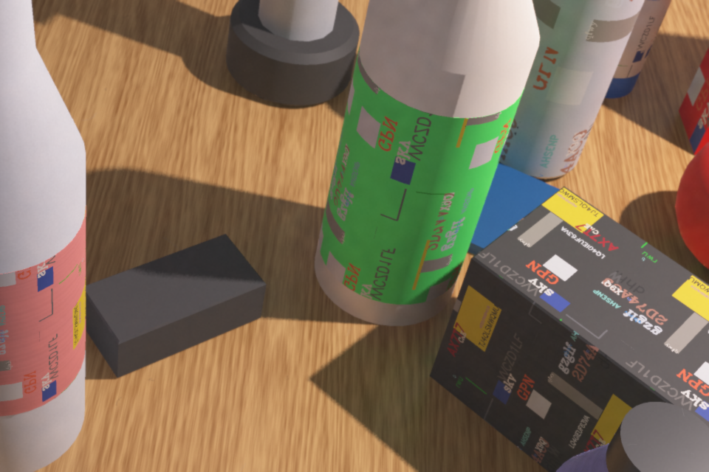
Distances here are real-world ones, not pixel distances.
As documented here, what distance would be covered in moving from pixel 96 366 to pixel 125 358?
18mm

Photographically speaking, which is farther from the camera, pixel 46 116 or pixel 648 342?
pixel 648 342

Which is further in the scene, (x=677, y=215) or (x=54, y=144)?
(x=677, y=215)

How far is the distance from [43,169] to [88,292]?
13.9 centimetres

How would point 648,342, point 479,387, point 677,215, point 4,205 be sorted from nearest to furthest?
1. point 4,205
2. point 648,342
3. point 479,387
4. point 677,215

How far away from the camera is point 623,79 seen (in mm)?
659

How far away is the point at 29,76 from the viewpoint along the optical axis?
1.072 ft

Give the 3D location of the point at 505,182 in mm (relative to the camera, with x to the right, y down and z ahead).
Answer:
(78, -28, 590)

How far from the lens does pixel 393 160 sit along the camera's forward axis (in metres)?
0.451

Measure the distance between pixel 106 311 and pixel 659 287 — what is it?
22.1cm

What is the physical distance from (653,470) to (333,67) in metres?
0.332

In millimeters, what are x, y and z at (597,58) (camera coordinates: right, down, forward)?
(116, -85, 546)

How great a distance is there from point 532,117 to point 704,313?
0.538ft

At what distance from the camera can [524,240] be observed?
458mm

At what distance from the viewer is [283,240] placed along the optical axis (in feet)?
1.783

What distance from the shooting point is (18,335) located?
0.377 metres

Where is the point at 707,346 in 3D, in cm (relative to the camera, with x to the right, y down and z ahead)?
(13.3, 4.2, 43.4)

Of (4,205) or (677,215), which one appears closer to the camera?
(4,205)

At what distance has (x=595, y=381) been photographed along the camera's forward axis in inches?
17.00

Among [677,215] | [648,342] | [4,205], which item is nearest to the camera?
[4,205]

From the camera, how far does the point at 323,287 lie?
0.525 metres

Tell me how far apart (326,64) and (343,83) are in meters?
0.027

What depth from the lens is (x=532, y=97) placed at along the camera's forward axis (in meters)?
0.568
